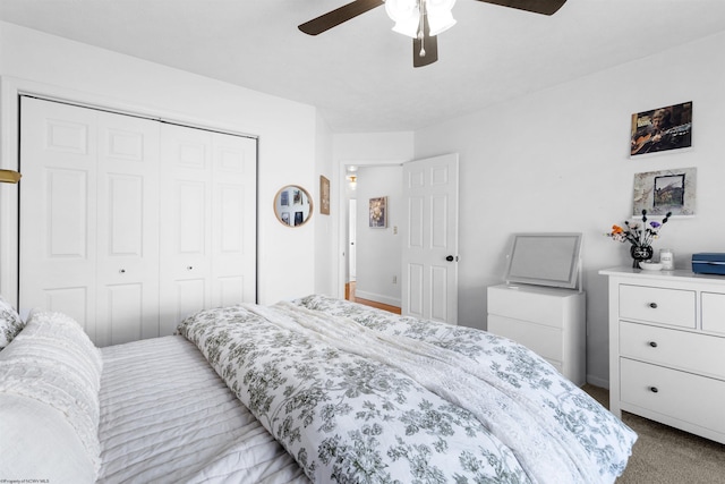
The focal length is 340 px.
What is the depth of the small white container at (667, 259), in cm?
222.9
